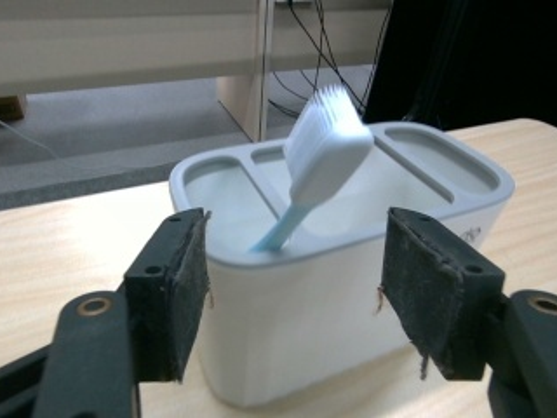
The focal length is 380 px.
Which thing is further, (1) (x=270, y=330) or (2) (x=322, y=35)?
(2) (x=322, y=35)

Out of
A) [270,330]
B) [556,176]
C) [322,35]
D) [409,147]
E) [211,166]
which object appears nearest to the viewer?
[270,330]

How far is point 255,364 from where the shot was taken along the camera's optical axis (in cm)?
16.2

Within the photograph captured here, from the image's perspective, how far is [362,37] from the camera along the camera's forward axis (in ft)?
5.46

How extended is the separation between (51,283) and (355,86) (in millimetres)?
1717

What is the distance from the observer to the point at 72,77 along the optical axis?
1.26 m

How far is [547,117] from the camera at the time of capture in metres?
1.09

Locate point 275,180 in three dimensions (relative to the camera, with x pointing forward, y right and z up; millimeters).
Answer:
(197, -2, 15)

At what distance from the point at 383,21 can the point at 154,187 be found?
1.63 metres

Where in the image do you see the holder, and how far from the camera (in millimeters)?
[333,288], 148 millimeters

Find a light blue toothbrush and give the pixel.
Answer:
(315, 164)

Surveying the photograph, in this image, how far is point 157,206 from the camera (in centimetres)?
33.1

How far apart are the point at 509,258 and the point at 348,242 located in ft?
0.78

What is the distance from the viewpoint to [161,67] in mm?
1379

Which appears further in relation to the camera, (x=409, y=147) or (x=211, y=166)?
(x=409, y=147)

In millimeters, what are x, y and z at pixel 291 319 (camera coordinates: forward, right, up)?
(150, 5, -44)

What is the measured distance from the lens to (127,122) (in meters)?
1.80

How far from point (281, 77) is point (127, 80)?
2.984 feet

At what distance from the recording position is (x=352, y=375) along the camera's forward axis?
0.708 ft
